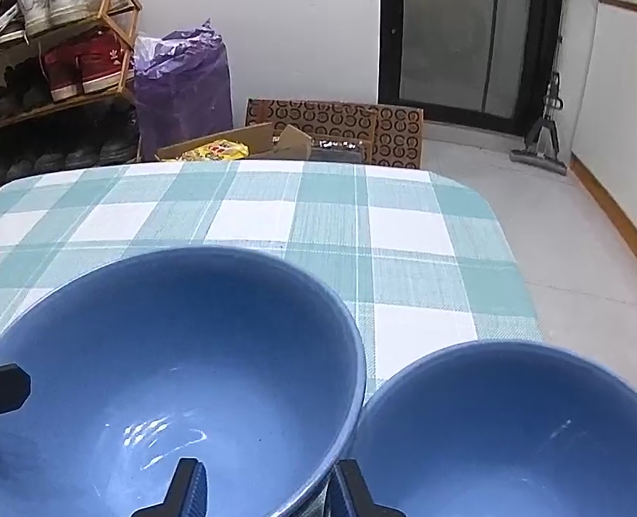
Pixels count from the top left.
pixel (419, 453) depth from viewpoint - 7 in.
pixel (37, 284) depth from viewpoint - 14 in.
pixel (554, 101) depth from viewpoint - 65 in.
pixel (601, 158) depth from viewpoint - 61 in.
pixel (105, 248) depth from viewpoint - 16 in.
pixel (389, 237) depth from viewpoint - 16 in.
